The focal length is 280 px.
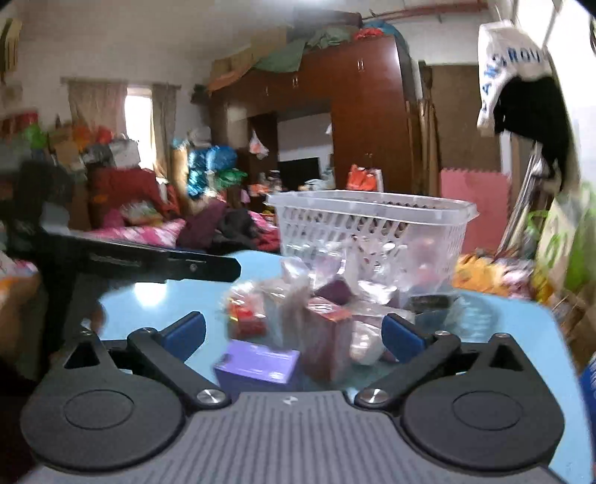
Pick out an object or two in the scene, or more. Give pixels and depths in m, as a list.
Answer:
- basket (373, 223): 0.298 m
- flat purple box (257, 365): 0.174 m

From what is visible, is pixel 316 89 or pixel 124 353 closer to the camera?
pixel 124 353

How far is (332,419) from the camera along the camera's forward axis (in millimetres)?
51

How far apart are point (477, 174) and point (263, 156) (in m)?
2.491

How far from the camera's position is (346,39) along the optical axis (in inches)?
86.10

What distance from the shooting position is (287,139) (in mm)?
3459

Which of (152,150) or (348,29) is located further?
(152,150)

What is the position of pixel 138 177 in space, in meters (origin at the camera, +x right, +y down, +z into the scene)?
(-1.856, -0.861, 2.843)

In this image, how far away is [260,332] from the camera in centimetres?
27.1

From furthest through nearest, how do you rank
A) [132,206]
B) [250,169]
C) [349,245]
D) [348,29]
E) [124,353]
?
[250,169]
[132,206]
[348,29]
[349,245]
[124,353]

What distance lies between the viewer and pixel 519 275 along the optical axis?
30.96 inches

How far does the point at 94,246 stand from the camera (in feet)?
0.461

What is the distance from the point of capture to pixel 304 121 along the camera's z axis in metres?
3.232

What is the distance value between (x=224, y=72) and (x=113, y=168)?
1.975 m

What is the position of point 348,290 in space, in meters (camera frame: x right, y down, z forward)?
(0.049, 0.038, 0.255)

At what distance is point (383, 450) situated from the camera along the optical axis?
4.1 centimetres

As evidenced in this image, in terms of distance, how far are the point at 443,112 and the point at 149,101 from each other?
3.775m

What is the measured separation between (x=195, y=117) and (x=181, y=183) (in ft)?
3.753
